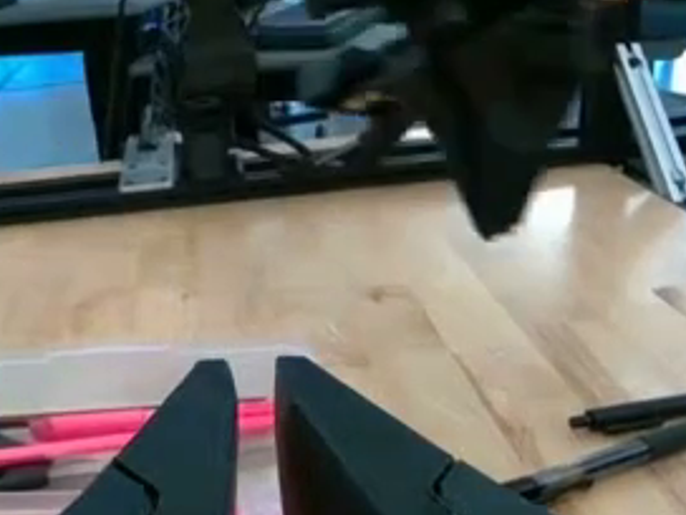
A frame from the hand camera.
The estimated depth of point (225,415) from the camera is 87 millimeters.
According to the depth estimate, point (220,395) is 92 millimeters from the camera.
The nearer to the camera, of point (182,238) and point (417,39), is point (417,39).
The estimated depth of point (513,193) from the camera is 332 millimeters.
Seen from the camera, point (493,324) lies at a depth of 523 millimeters.
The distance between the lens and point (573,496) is 380 millimeters.
